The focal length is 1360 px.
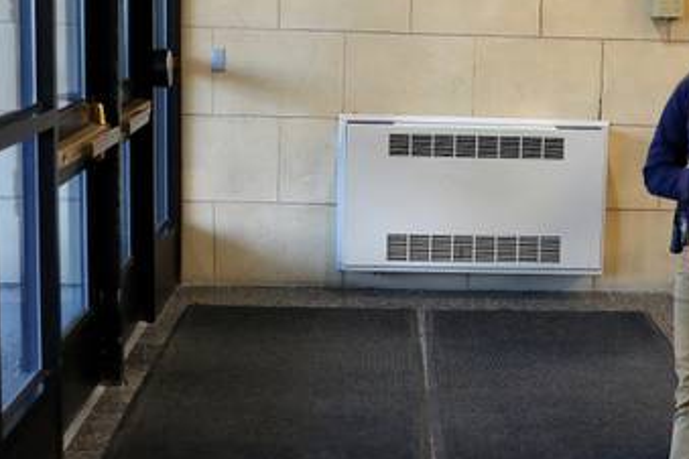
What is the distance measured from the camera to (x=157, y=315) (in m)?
5.55

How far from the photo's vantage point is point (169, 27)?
590cm

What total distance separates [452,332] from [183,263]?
4.52 feet

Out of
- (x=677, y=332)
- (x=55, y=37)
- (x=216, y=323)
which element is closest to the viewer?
(x=677, y=332)

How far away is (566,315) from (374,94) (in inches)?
50.8

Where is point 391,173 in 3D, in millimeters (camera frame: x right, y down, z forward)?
(204, -242, 5907)

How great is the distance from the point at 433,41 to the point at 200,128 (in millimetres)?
1094

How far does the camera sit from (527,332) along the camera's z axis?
5.49 m

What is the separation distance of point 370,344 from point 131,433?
1306 millimetres

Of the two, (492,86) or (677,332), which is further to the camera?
(492,86)

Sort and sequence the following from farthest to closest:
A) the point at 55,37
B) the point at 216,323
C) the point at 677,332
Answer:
the point at 216,323, the point at 55,37, the point at 677,332

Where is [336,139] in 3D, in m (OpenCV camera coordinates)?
(-0.03, -0.40, 6.05)

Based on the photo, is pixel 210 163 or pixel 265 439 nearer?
pixel 265 439

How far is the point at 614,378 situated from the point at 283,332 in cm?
135

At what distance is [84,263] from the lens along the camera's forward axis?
4603 mm

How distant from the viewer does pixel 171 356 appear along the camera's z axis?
5.06m

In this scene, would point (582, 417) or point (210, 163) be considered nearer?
point (582, 417)

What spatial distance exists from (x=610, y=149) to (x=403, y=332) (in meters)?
1.37

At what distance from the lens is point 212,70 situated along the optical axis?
603cm

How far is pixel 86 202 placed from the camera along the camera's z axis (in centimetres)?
463

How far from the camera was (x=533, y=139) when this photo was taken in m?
5.88

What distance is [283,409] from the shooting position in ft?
14.6

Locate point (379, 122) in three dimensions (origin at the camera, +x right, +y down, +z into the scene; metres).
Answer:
(0.15, -0.46, 5.89)
